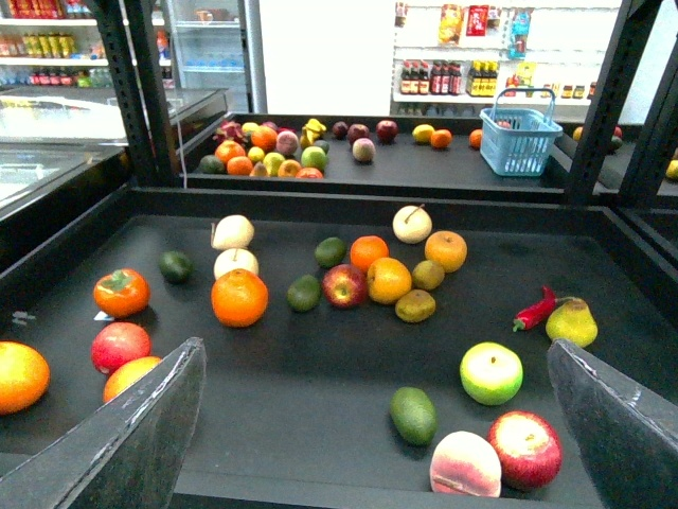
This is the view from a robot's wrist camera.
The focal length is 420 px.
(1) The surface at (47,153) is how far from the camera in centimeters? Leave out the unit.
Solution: 105
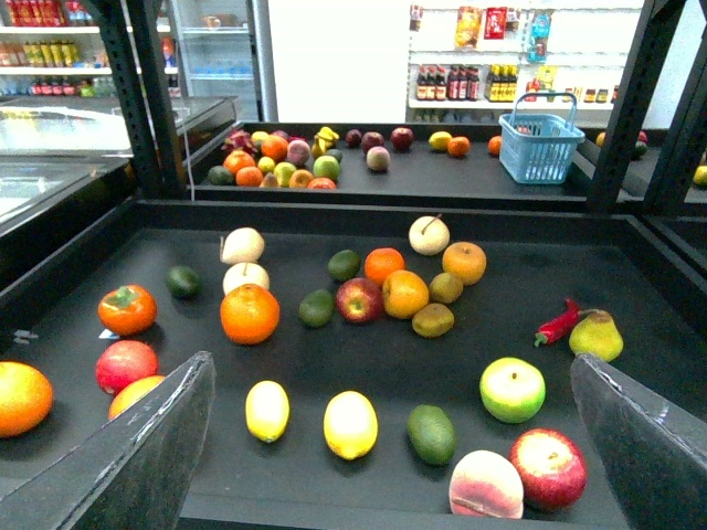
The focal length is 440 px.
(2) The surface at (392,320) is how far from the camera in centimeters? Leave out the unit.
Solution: 78
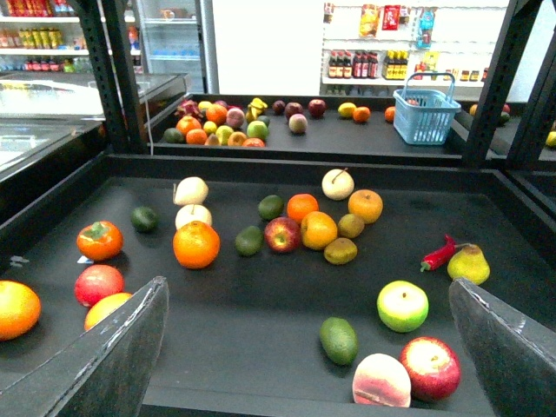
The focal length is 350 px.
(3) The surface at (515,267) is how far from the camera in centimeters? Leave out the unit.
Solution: 74
